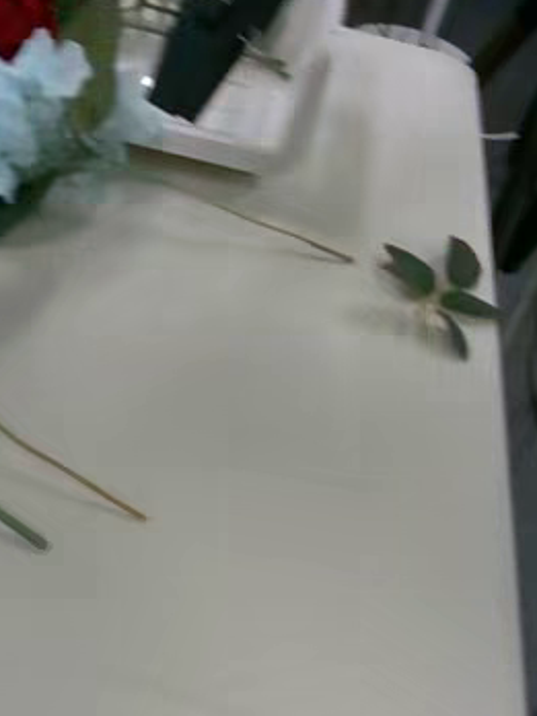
Quick one: the spot at pixel (x=258, y=97) nearer the lens than the spot at pixel (x=233, y=142)? True or false?
Answer: false
depth check: the spot at pixel (x=268, y=239) beyond the spot at pixel (x=371, y=478)? True or false?
Answer: true
Does the spot at pixel (x=11, y=97) fall at a range of less than 1000 mm from the camera? True or false?
Answer: true
What distance separates the spot at pixel (x=153, y=647) from the camera, in millimeters? Number only.
Answer: 380
How far is the spot at pixel (x=529, y=500) from where the picture was taken, in millimeters? Number only.
Answer: 1578
For the log: distance between the spot at pixel (x=258, y=97) and the spot at pixel (x=529, y=500), in millimeters? Number only.
Answer: 1055
